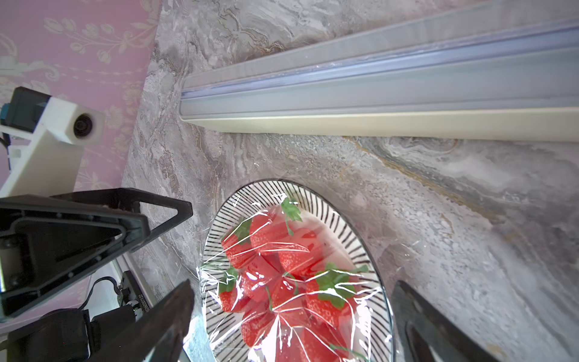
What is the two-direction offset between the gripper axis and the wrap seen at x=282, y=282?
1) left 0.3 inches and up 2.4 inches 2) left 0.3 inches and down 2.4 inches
2

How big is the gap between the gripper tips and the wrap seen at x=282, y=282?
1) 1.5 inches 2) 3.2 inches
2

